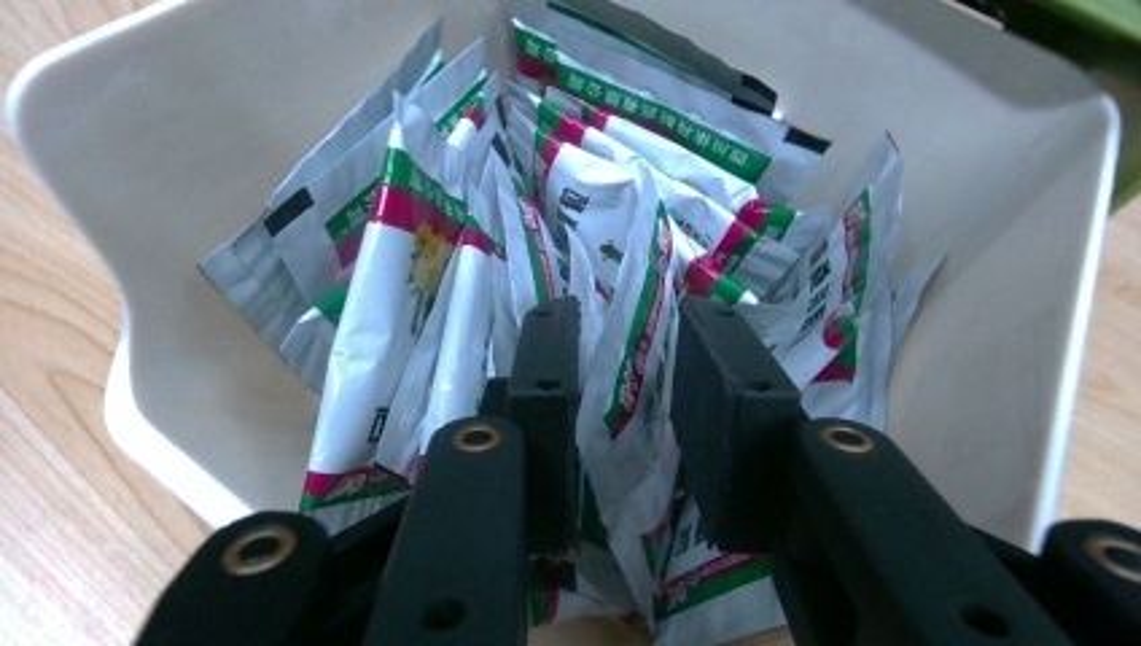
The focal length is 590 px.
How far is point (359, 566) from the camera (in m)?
0.06
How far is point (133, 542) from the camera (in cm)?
14.7
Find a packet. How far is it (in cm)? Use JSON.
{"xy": [413, 227], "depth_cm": 10.7}
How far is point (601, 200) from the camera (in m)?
0.14
